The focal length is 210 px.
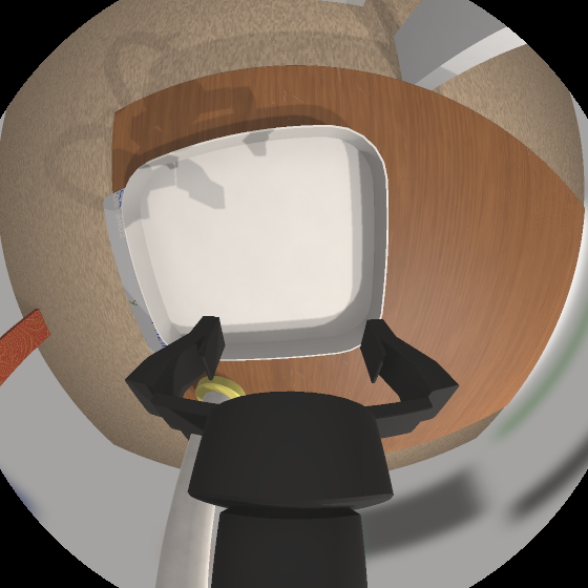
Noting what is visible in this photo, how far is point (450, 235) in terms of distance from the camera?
226 millimetres

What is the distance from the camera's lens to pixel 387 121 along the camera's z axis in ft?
0.557

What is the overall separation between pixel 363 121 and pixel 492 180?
22.2 centimetres

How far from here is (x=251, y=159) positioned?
0.189m

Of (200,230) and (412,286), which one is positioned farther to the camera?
(412,286)

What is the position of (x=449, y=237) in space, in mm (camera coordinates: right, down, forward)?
(211, -76, 228)

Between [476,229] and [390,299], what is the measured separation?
17.6 centimetres

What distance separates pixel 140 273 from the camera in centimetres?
21.1

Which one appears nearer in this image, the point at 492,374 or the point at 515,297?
the point at 515,297

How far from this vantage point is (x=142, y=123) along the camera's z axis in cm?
15.7

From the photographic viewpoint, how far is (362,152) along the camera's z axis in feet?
0.600

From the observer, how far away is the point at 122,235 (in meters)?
0.219

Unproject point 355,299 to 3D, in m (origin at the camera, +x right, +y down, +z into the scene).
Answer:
(0.077, 0.007, 0.261)

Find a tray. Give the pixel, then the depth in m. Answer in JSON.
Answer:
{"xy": [264, 239], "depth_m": 0.228}

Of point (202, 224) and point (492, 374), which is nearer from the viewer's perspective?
point (202, 224)

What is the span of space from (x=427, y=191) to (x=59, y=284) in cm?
268.8

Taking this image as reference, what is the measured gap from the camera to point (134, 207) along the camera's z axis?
0.193 m

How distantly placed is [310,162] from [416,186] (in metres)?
0.130
